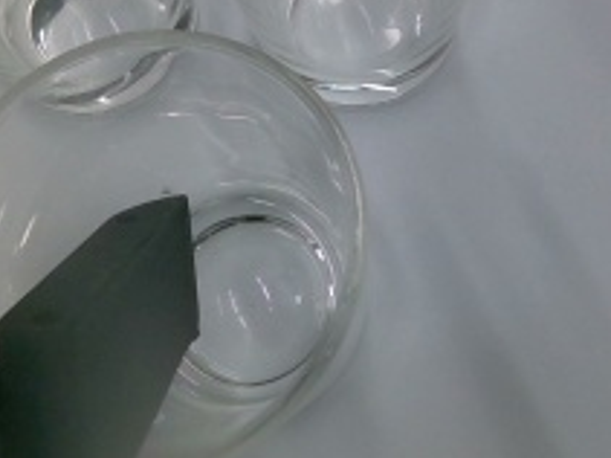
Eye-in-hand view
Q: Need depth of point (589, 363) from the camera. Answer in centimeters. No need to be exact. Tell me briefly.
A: Seen from the camera, point (589, 363) lies at a depth of 17 cm.
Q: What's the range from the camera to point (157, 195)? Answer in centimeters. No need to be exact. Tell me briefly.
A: Relative to the camera, point (157, 195) sits at a depth of 20 cm.
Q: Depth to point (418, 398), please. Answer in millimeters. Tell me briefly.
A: The estimated depth of point (418, 398) from the camera is 170 mm.
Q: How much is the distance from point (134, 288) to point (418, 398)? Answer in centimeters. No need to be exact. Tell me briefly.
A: The direct distance between point (134, 288) and point (418, 398) works out to 11 cm.
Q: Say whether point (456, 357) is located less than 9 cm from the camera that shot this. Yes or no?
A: No
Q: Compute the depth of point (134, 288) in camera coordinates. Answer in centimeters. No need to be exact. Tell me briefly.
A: Point (134, 288) appears at a camera distance of 8 cm.
